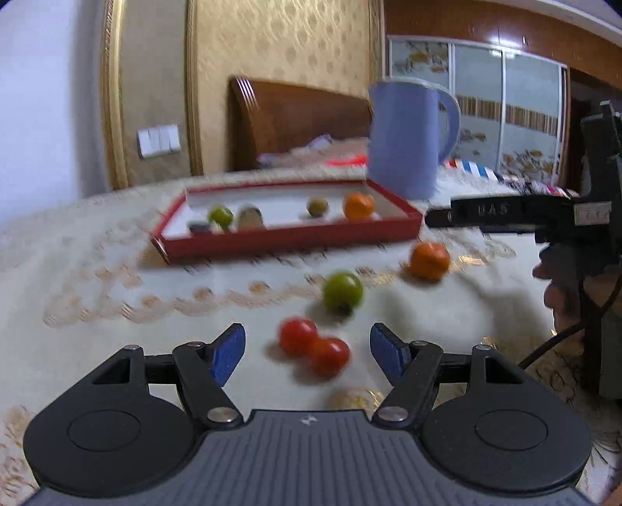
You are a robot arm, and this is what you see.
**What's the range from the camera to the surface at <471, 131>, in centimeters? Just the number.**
297.5

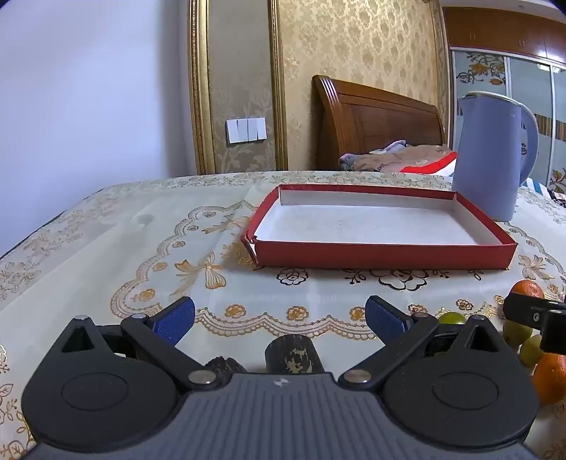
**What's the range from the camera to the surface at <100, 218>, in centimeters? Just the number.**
44.9

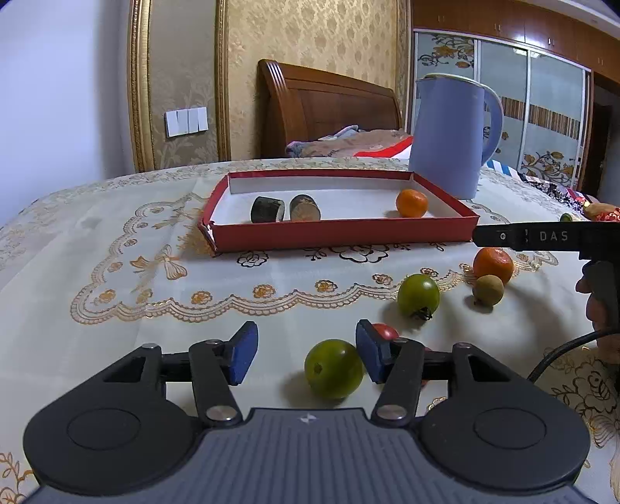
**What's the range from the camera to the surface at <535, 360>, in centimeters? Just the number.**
16.7

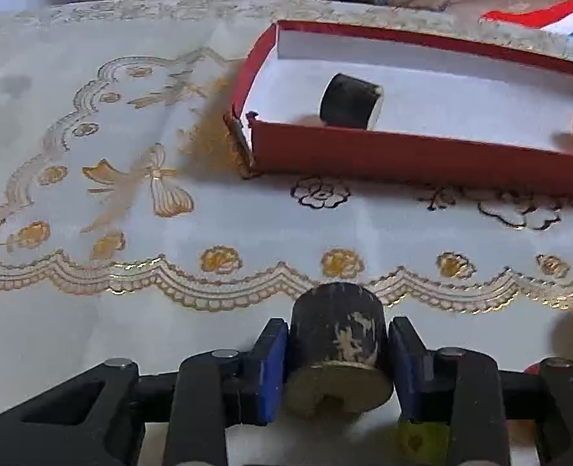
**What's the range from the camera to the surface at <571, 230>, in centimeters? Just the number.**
24.3

